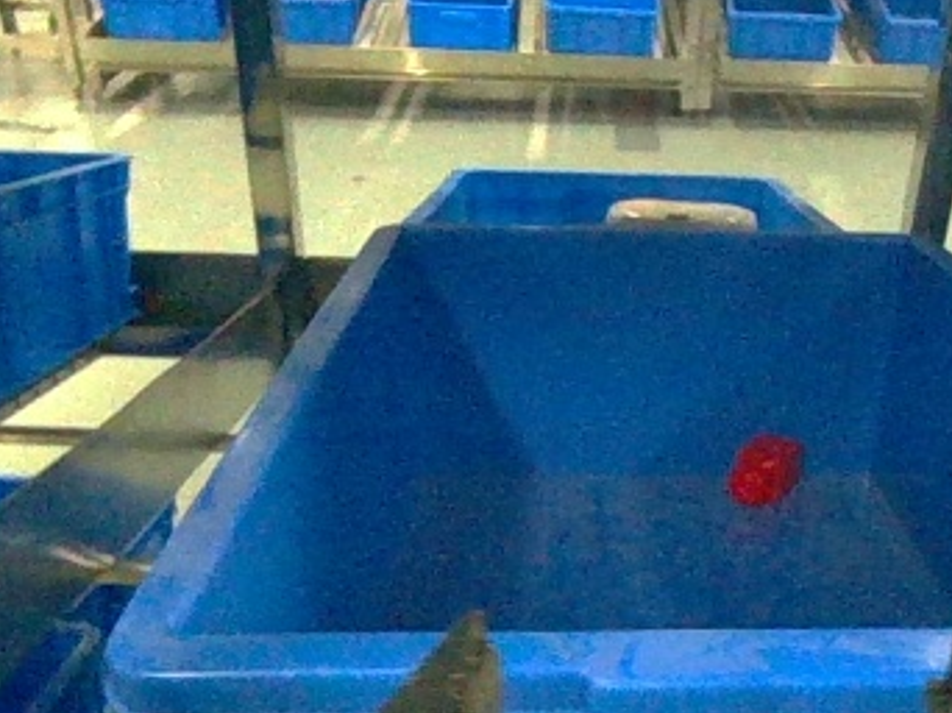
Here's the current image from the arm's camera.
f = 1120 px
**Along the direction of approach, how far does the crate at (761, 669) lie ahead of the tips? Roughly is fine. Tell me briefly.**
Looks like 12 cm.

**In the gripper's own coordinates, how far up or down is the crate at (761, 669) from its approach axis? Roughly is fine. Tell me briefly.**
Shift 12 cm down.

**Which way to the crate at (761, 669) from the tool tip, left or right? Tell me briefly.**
Right, I think.

